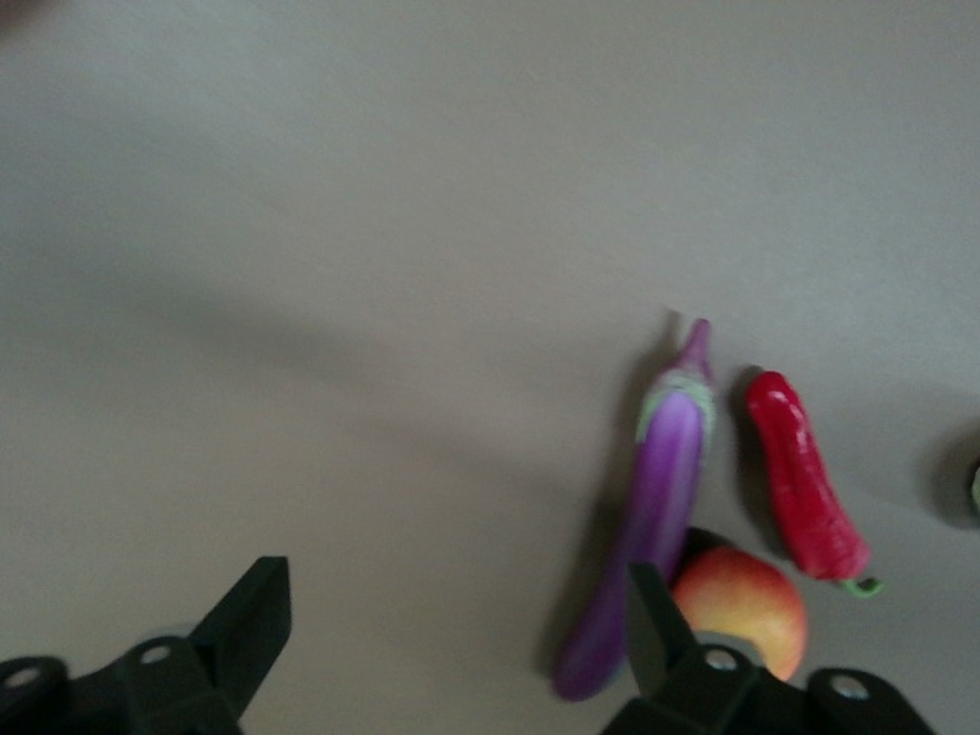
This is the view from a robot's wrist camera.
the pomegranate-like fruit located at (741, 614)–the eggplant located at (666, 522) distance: 5.9 centimeters.
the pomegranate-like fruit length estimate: 7.5 centimeters.
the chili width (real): 3.3 centimeters.
